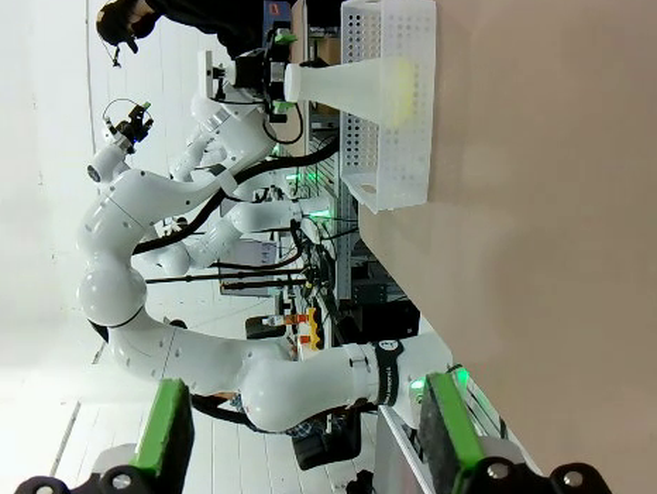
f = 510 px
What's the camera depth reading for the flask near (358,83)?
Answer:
0.6m.
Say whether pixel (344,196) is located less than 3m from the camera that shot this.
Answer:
Yes.
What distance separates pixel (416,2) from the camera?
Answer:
0.6m.
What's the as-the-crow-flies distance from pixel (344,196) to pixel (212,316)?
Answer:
2.7m.
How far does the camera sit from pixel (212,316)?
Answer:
4.2m.
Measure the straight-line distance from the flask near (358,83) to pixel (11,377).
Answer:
4.1m.
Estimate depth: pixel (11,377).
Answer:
3.6m.
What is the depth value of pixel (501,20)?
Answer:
0.4m.
